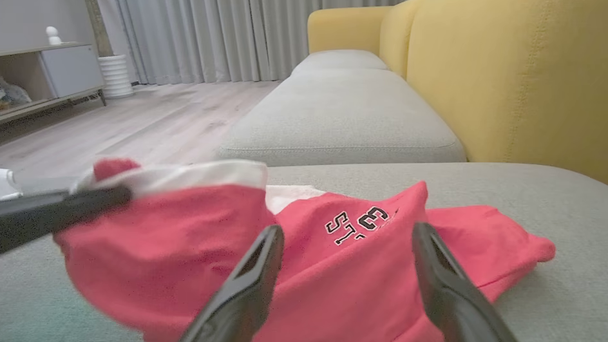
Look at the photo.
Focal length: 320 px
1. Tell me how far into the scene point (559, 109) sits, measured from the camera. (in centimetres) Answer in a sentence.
From the viewpoint of this photo, point (559, 109) is 51.0 cm away.
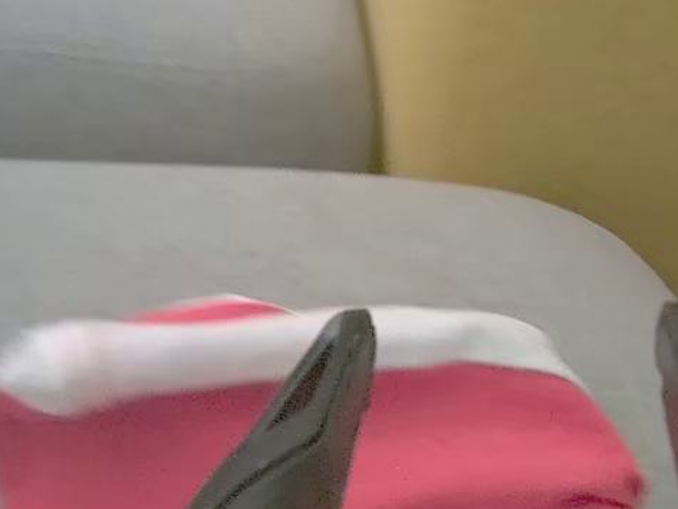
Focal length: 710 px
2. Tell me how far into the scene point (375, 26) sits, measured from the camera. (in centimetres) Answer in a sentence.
From the viewpoint of this photo, point (375, 26) is 54.2 cm away.
